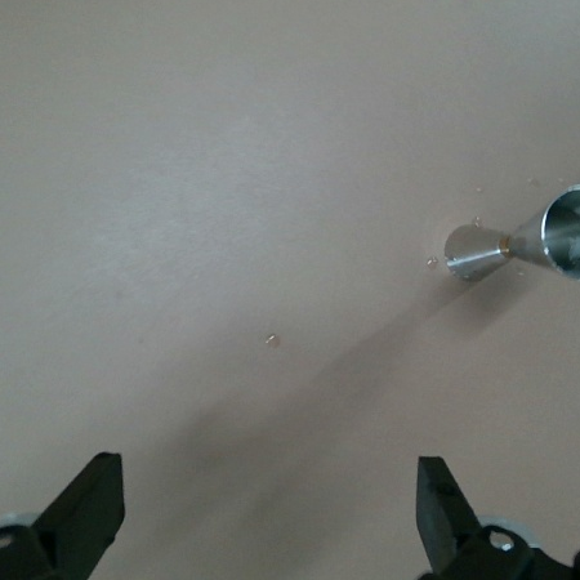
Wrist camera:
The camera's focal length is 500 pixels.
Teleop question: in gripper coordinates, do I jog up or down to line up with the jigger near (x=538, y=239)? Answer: Up.
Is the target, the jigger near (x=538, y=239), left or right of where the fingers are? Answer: Right.
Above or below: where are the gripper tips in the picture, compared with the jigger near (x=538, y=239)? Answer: Below.
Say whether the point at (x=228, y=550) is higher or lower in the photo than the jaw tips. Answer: Lower.
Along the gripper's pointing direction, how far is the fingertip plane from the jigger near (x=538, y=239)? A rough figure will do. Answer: Approx. 4 inches.
